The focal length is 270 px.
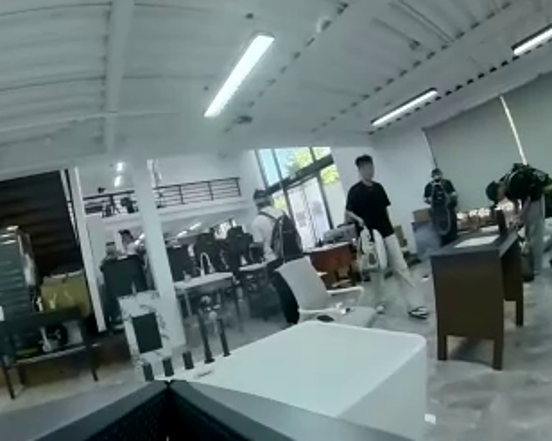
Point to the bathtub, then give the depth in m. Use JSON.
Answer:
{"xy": [316, 364], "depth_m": 1.027}

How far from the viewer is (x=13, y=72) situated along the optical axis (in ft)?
4.468

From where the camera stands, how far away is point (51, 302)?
217.5 cm

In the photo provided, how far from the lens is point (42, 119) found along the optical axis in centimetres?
191.0

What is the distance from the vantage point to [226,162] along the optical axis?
5360 mm

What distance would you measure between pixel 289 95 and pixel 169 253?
8.681ft

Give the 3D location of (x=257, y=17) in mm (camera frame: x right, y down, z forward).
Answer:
(-40, -1688, 2081)

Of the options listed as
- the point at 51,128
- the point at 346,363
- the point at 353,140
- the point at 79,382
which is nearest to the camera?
the point at 346,363

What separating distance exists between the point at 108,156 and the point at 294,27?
2.540 meters

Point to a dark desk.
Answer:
(486, 276)

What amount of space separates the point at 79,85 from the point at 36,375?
315.4 cm

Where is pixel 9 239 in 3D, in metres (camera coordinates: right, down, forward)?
(-3.170, 0.151, 2.246)

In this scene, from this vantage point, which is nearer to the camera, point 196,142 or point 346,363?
point 346,363

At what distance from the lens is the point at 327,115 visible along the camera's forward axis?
4614 mm

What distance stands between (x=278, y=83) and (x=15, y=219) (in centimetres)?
409.7

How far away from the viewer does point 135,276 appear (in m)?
3.073

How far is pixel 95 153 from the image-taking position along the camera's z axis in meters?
2.856

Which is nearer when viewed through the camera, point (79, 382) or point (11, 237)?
point (79, 382)

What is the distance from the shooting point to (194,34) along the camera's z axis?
201.9cm
